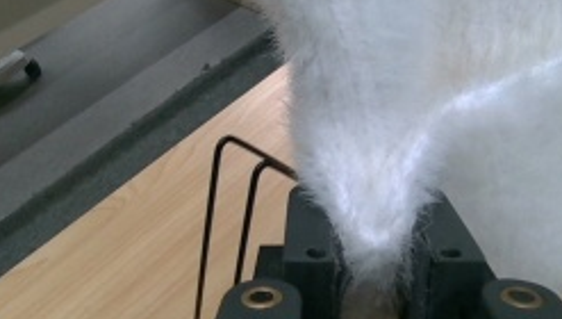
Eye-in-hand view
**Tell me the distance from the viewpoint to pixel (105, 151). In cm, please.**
That's 143.2 cm.

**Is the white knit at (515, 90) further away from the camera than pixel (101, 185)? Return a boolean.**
False

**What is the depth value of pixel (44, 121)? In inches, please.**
Roughly 62.2 in from the viewpoint.

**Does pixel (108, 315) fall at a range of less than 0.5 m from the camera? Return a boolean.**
True

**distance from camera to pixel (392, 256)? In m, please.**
That's 0.083 m.

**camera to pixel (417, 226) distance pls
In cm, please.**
It's roughly 8.4 cm from the lens.

